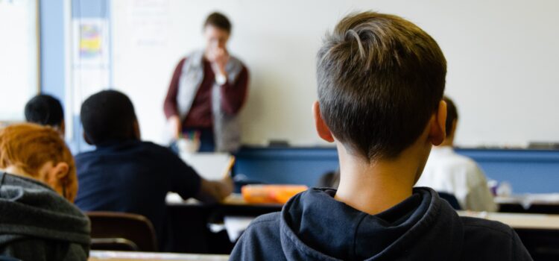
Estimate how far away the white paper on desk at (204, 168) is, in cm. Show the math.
Endpoints: (180, 157), (234, 157)
Actual size ~ 39.1 cm
Size in pixels = 234 - 180 = 54 px
Focal length ~ 630 px
Depth = focal length * actual size / size in pixels = 630 * 39.1 / 54 = 456.2 cm
